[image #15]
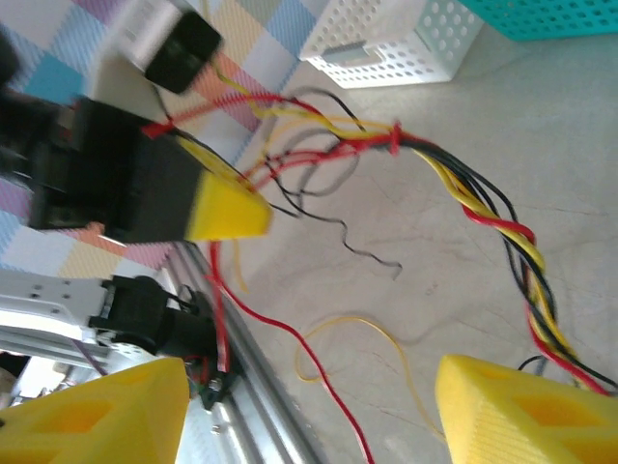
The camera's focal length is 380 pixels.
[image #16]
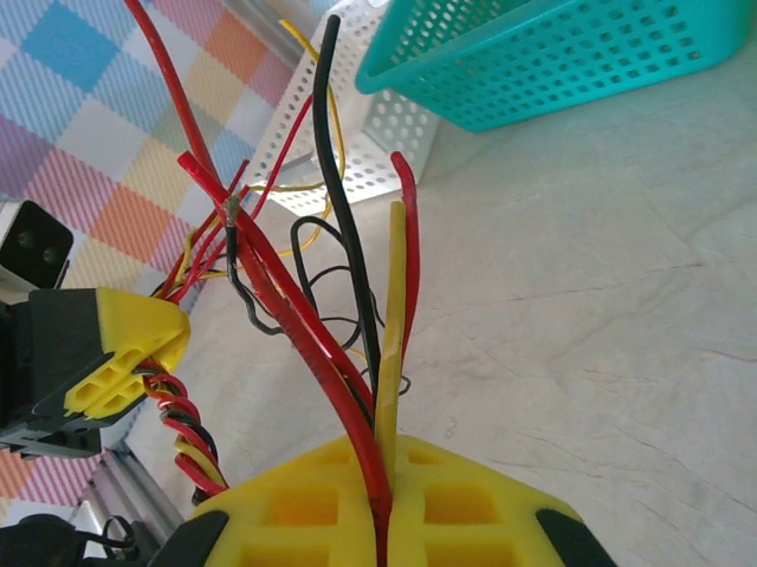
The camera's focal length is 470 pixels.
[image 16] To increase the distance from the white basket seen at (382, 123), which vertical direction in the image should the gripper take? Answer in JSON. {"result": "down"}
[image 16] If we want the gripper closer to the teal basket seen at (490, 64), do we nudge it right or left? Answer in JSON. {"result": "right"}
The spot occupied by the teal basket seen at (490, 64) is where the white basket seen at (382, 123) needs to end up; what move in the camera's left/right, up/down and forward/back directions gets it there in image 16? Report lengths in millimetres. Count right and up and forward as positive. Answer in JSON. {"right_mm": 67, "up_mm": 7, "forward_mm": -89}
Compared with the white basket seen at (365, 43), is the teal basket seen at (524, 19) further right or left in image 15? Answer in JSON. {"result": "right"}
